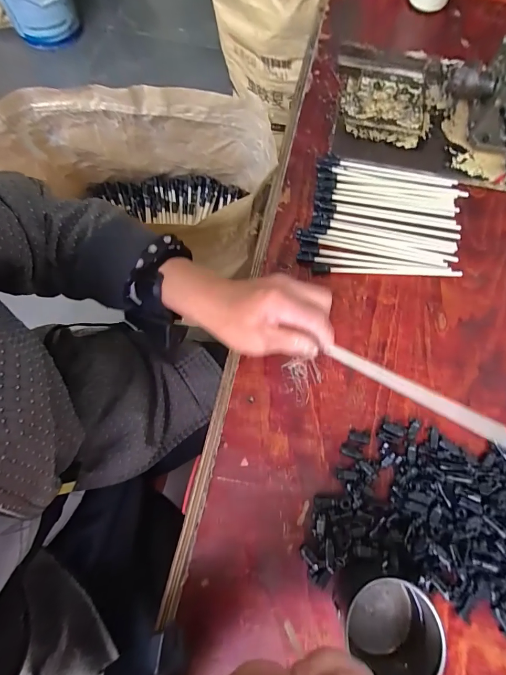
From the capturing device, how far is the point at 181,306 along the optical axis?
34.8cm

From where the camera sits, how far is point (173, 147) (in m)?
0.644

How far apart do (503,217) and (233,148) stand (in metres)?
0.464

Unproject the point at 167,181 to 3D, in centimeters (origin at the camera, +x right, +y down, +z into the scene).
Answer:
(-18.4, -34.8, 74.5)

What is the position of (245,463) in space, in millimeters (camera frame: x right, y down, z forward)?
(-5, 132, 378)

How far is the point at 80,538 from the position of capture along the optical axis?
1.280 feet

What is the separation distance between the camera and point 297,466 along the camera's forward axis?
1.246 feet

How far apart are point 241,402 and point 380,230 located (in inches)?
11.82

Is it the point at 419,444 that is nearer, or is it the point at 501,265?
the point at 419,444

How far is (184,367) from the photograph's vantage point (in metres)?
0.511

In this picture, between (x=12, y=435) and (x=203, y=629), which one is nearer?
(x=12, y=435)

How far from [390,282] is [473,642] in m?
0.378

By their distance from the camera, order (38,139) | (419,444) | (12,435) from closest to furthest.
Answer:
(12,435) → (419,444) → (38,139)

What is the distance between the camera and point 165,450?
46.7 centimetres

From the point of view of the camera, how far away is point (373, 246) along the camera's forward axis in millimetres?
454

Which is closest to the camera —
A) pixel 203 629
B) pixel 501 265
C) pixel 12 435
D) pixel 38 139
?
pixel 12 435

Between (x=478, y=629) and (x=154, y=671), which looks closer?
(x=154, y=671)

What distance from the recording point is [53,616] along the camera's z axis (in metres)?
0.372

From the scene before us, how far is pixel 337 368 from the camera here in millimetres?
411

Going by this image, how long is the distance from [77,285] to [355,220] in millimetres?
359

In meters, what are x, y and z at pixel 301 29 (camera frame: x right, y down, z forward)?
(0.110, -0.694, 0.720)

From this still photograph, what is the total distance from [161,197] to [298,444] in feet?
1.987

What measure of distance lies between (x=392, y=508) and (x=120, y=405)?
1.044 ft
